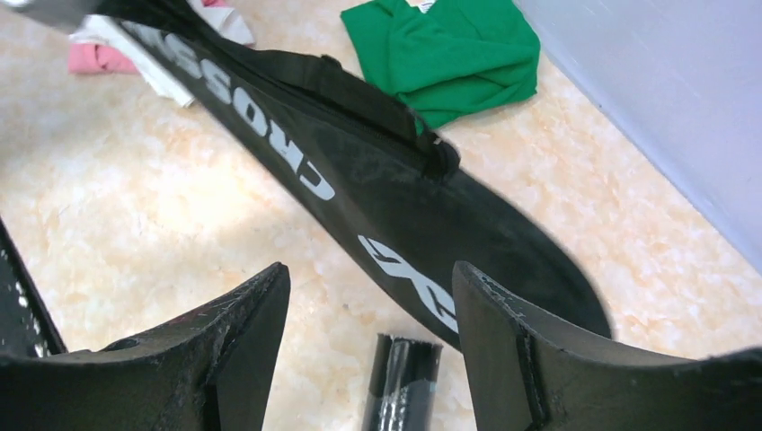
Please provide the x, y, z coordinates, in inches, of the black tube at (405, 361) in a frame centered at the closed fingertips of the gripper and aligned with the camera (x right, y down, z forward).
1.1, 4.5, 8.5
